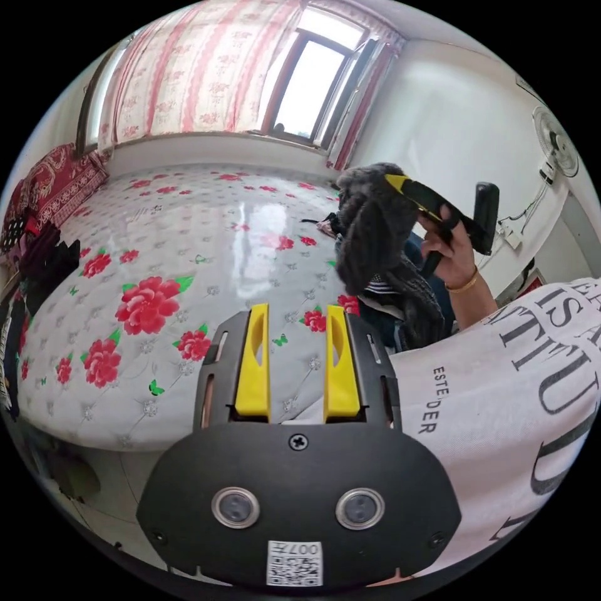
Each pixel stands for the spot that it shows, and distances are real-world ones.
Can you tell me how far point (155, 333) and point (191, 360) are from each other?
0.122m

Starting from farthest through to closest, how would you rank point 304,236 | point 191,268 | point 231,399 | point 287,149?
point 287,149 → point 304,236 → point 191,268 → point 231,399

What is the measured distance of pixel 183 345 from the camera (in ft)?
1.139

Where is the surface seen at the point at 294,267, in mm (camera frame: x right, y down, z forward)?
(-31, -141, 650)

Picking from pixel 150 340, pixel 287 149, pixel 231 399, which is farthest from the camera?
pixel 287 149

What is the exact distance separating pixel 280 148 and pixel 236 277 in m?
1.857

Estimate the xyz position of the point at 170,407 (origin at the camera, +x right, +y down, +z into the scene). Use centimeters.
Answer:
(-26.3, 20.3, 25.6)

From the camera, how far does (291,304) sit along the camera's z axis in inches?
20.84

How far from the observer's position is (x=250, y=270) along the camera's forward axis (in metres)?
0.570

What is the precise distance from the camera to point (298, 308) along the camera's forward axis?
0.529 m

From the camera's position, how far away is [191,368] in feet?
1.063

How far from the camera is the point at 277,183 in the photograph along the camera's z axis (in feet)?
4.544

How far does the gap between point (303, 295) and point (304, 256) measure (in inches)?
8.89

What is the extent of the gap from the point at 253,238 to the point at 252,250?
0.285 ft

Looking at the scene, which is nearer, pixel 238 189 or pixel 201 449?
pixel 201 449

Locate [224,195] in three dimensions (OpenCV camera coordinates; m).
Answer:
(-0.501, -0.701, 0.937)

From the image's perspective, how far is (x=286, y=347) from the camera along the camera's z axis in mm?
433

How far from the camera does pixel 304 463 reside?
0.040 m

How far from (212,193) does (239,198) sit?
19.2 centimetres

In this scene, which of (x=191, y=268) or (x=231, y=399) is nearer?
(x=231, y=399)

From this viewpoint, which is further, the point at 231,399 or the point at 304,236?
the point at 304,236

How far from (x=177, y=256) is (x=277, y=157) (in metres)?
1.795

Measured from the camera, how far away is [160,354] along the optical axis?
0.315 m
